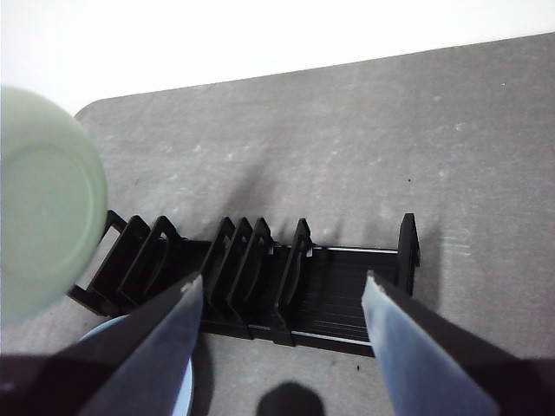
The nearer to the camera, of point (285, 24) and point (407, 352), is point (407, 352).
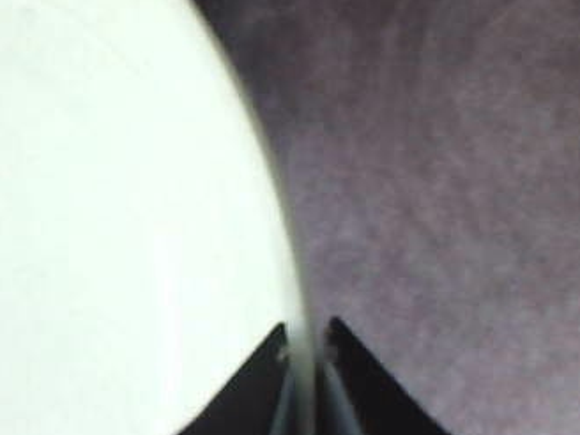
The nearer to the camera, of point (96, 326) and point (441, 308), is point (96, 326).
